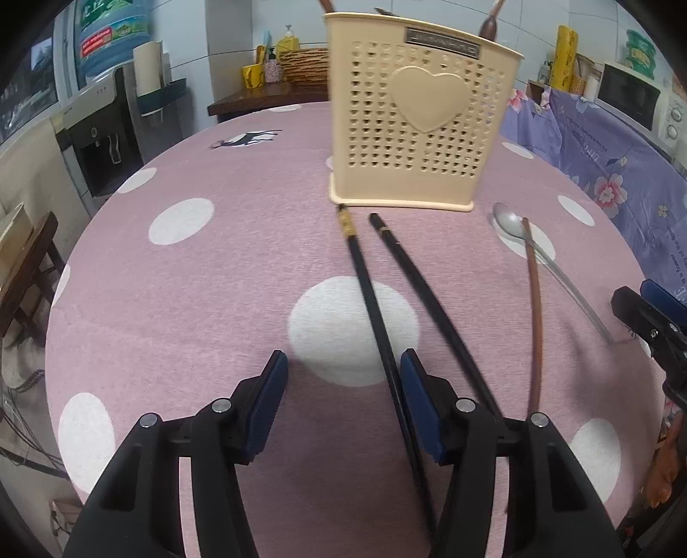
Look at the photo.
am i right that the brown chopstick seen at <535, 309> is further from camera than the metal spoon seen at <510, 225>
nope
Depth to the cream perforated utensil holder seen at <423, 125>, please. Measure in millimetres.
153 millimetres
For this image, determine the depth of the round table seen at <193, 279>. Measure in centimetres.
15.9 centimetres
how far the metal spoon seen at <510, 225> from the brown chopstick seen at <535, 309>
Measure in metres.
0.087 metres
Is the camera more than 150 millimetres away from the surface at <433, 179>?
yep
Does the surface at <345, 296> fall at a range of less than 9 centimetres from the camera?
nope
